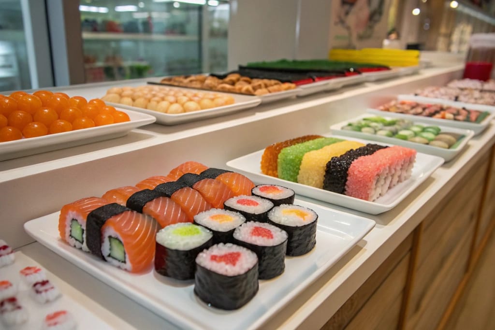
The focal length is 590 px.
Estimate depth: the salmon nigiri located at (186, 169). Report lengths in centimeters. The salmon nigiri located at (186, 169) sits about 47.5 centimeters away.
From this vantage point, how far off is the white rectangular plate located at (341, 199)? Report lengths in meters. The depth is 0.472 meters.
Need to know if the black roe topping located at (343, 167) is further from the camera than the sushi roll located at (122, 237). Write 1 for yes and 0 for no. 1
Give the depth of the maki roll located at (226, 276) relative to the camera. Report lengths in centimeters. The maki roll located at (226, 276) sits about 33.4 centimeters away.
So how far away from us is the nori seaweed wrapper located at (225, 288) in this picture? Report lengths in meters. It's roughly 0.333 meters from the lens.
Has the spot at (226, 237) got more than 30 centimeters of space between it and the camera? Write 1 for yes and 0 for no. 1
